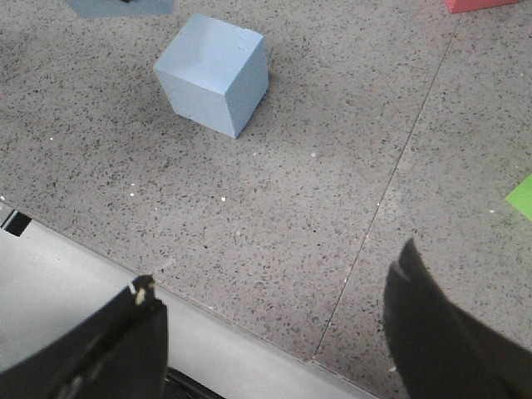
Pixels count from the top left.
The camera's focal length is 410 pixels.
What advance is still needed to bring the fingertips level with the resting block at <211, 71>?
=> 20.8 cm.
To get the tool pointing straight at the resting block at <211, 71>, which way do I go and by how much?
=> Left: 4.2 cm and up: 4.7 cm.
